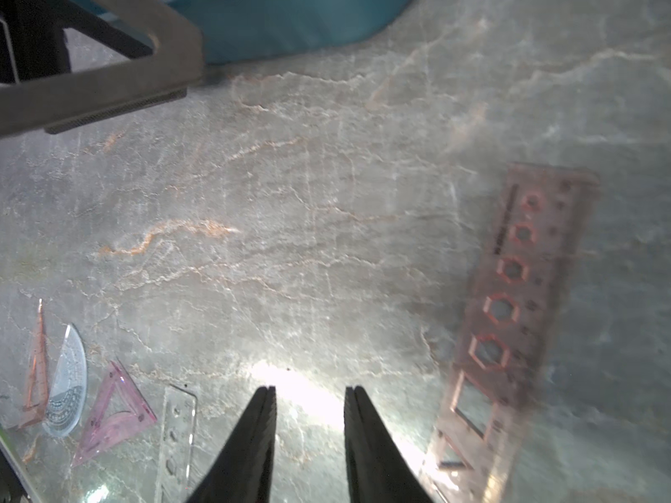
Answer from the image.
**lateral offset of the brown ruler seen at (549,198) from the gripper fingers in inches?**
4.1 inches right

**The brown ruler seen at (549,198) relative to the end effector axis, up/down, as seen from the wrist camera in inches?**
2.0 inches up

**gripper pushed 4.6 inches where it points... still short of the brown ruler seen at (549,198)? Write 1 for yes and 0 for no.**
0

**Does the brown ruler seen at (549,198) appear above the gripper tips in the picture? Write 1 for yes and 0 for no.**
1

